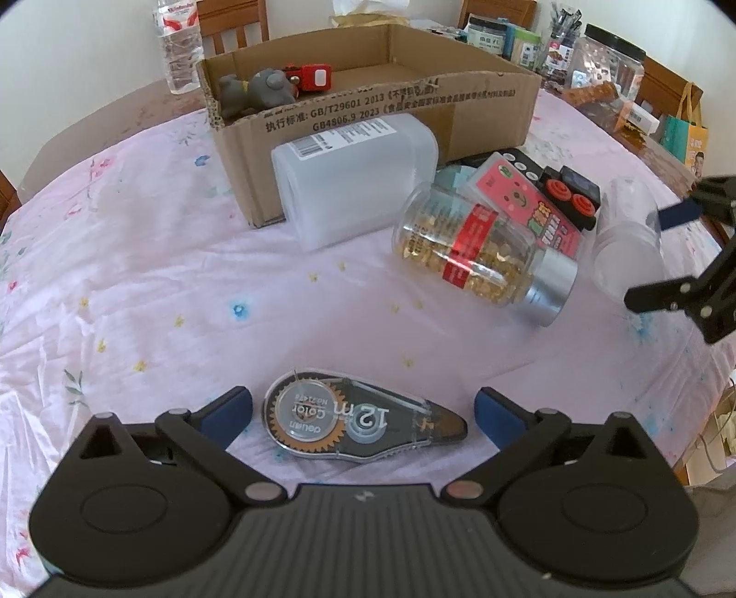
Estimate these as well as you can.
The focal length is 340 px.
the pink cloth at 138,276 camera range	19 cm.
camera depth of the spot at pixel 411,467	13 cm.
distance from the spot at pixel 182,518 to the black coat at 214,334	Not in view.
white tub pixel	354,180
